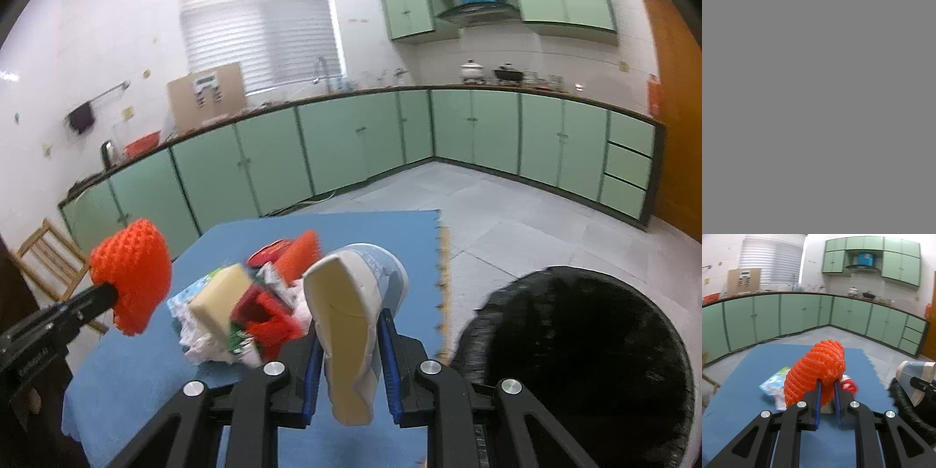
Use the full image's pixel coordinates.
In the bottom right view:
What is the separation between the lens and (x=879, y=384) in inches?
13.88

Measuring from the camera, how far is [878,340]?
6.929ft

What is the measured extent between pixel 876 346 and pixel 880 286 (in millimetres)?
1490

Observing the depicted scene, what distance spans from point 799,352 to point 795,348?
0.143 feet

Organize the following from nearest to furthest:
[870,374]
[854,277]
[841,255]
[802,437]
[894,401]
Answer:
[802,437]
[894,401]
[870,374]
[841,255]
[854,277]

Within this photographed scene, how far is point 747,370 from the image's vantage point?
37.4 centimetres

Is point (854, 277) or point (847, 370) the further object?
point (854, 277)

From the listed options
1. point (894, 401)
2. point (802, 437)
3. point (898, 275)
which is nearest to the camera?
point (802, 437)

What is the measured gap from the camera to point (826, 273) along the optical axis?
2605mm

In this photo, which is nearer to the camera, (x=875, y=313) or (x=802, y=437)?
(x=802, y=437)

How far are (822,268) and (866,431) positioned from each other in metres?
3.31

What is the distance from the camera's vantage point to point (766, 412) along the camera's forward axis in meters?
0.07

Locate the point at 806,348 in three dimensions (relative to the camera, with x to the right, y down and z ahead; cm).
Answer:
(-5.7, -1.2, 55.7)

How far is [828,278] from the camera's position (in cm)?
284.6

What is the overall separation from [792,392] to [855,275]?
3.19 meters

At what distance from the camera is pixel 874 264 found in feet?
6.39

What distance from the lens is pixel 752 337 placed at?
4.889ft

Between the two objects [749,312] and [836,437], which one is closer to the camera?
[836,437]

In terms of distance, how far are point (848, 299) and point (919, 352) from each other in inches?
71.14

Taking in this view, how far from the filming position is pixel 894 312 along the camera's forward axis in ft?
5.65

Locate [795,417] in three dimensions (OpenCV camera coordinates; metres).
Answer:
(-0.015, 0.040, 0.062)

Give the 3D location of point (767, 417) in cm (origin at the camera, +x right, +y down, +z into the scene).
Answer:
(-3.3, 4.2, 6.0)

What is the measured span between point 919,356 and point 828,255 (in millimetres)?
3243
